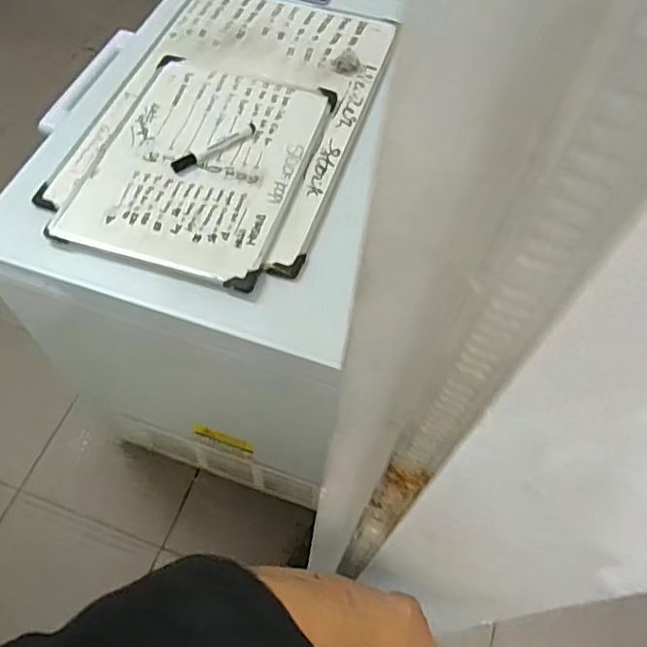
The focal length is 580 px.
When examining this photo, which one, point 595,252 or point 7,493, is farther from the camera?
point 7,493

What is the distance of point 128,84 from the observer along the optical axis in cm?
97.0

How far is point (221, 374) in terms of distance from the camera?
4.665ft

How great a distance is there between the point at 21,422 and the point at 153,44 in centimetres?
103.0

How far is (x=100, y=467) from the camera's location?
1459mm

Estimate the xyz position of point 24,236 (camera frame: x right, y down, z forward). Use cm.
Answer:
(-41.3, -12.0, 80.7)

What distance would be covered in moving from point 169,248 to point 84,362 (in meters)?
0.906

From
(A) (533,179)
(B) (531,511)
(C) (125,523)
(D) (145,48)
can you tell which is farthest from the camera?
(C) (125,523)

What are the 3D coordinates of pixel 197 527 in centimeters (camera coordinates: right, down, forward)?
(-30.3, 49.3, 140.6)

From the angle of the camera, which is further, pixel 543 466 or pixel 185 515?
pixel 185 515

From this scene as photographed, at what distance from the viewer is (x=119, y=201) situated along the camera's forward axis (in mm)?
831

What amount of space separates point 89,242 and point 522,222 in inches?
29.33

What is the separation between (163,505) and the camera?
1431 mm

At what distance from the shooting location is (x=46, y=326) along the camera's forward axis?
5.179 feet

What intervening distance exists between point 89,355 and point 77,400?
124 millimetres

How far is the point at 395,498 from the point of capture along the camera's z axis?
406 mm

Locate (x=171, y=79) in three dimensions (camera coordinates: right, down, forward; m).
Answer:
(-0.251, -0.404, 0.965)

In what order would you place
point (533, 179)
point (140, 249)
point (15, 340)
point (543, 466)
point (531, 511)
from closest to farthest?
point (533, 179) < point (543, 466) < point (531, 511) < point (140, 249) < point (15, 340)

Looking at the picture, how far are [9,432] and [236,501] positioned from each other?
0.628 metres

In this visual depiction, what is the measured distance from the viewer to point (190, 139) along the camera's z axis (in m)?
0.896

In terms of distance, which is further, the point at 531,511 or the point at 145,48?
the point at 145,48

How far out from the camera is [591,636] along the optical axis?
1298 millimetres

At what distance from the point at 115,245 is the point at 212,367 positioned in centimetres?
66.5
